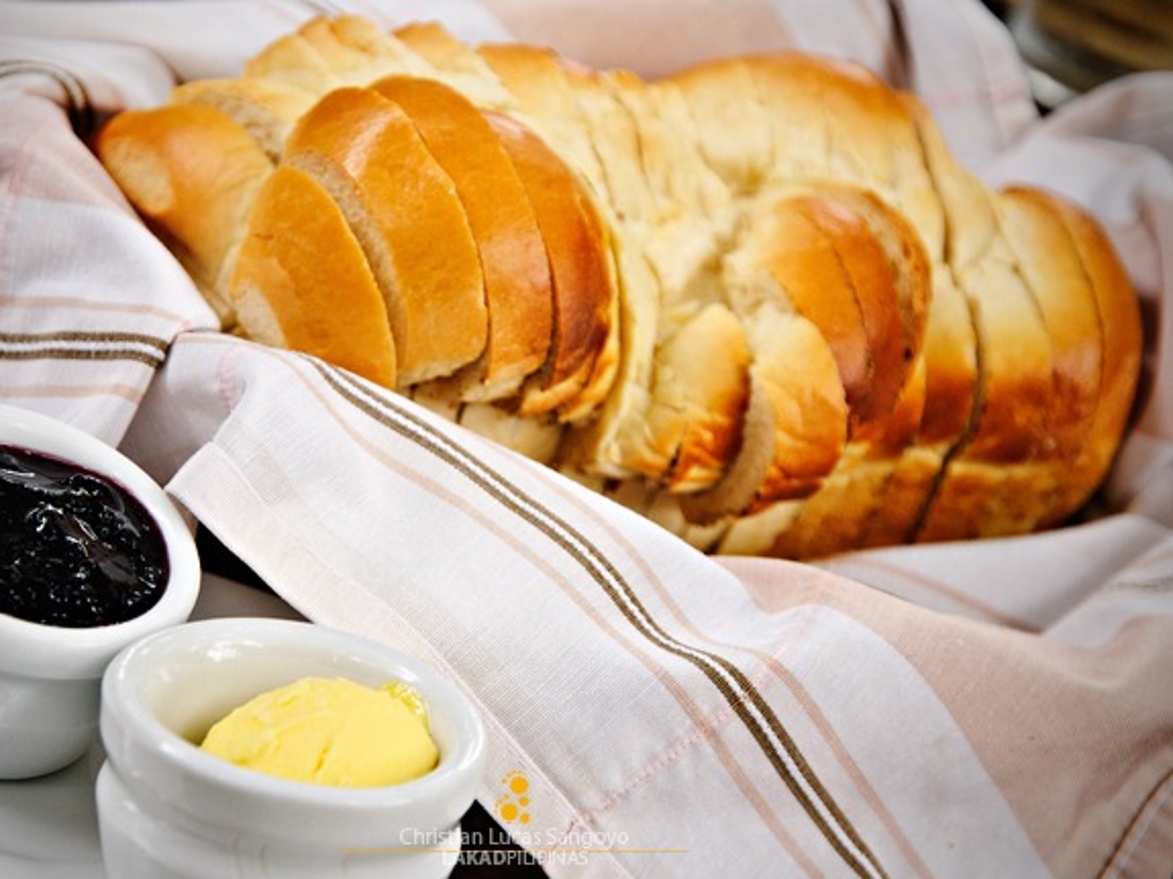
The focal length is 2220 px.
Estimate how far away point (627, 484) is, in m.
0.546
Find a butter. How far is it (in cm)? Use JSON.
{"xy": [329, 733], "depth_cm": 37.9}
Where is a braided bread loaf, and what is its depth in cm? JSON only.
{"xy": [659, 278], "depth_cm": 55.1}
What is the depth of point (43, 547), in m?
0.397
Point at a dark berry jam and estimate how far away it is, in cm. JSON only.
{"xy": [25, 533], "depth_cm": 39.7}
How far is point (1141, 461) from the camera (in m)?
0.633
